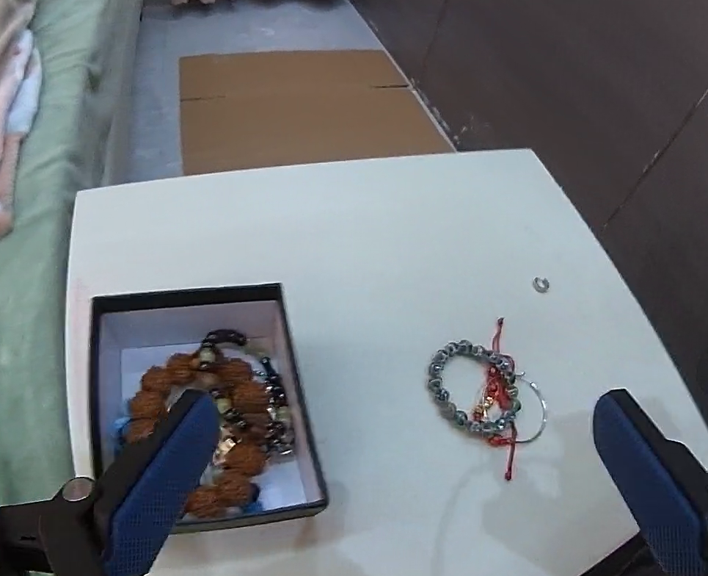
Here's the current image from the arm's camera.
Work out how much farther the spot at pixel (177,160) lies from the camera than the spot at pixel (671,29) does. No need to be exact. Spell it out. forty-six centimetres
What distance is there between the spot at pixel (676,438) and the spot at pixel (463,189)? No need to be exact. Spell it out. twenty-nine centimetres
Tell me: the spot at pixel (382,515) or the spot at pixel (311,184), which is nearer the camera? the spot at pixel (382,515)
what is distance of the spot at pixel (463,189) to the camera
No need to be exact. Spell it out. thirty-nine centimetres
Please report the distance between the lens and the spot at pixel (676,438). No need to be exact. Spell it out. twenty-eight centimetres
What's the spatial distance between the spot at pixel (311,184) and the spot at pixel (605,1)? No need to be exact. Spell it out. sixty-nine centimetres
